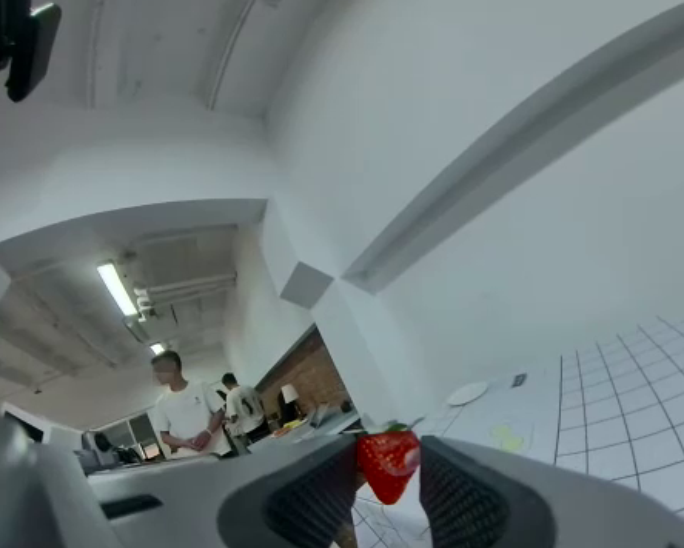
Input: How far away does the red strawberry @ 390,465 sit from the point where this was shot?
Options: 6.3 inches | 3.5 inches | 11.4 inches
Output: 3.5 inches
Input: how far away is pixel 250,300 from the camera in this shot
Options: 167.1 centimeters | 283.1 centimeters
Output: 283.1 centimeters
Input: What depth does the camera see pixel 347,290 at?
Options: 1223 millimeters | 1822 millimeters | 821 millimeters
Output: 1223 millimeters
